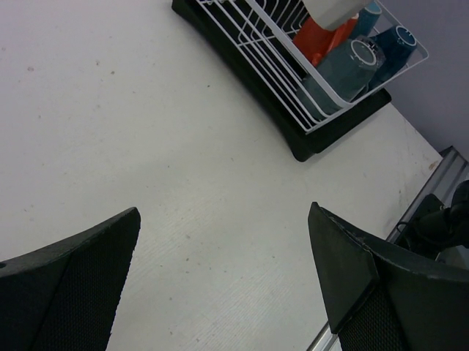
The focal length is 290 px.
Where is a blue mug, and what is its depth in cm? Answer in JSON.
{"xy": [398, 43], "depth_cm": 49.1}
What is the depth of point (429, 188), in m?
0.599
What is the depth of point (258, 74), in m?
0.493
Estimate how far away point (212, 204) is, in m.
0.410
